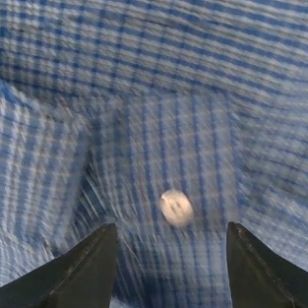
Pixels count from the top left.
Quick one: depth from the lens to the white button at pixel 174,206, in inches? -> 7.6 inches
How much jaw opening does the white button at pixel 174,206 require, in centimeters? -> 1.5 centimeters
